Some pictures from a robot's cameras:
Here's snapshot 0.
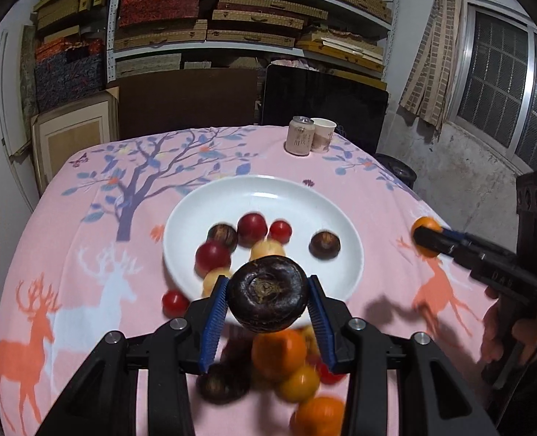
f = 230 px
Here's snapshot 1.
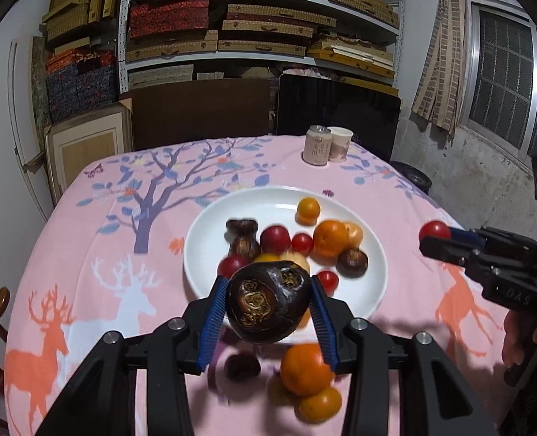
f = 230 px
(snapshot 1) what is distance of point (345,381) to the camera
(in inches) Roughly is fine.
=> 7in
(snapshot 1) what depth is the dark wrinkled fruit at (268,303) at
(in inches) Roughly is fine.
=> 4in
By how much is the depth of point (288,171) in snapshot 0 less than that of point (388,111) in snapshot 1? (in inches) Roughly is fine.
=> 35in
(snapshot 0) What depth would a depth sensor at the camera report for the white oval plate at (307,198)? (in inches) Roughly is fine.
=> 14in
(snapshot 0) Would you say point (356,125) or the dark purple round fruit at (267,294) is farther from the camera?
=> Point (356,125)
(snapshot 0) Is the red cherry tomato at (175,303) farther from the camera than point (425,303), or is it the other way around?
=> Point (425,303)
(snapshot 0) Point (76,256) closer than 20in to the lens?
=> Yes
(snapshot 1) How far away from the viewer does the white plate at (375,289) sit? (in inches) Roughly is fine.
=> 9in
